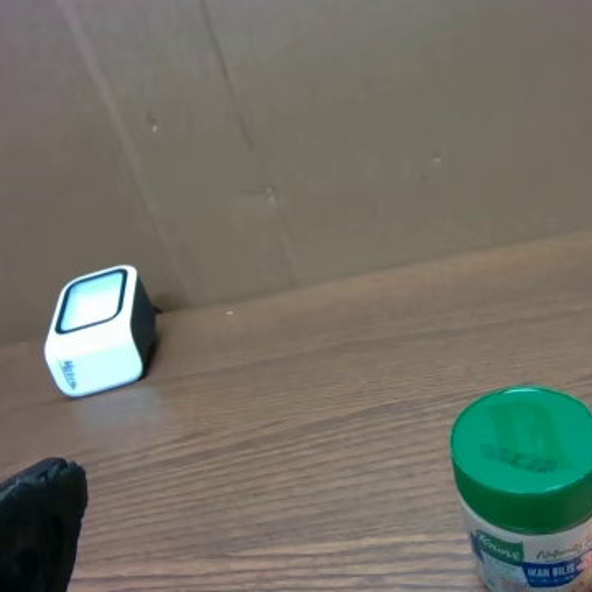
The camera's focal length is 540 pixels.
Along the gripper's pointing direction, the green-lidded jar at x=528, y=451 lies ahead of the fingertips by 4.1 inches.
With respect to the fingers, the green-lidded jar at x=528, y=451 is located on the right.
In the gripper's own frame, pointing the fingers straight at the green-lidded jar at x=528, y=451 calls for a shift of 2.8 inches to the right and 3.2 inches down.
